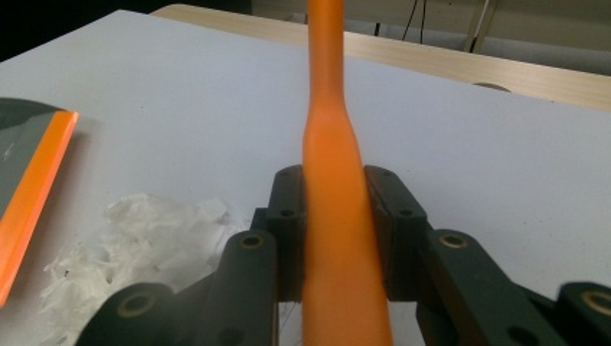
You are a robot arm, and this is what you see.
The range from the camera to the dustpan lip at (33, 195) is 20 cm.
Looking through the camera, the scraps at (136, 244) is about 19 cm away.
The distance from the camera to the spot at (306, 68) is 33 cm.
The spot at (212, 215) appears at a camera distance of 21 cm.
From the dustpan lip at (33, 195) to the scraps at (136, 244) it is 8 cm.
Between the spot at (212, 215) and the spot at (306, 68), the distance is 19 cm.
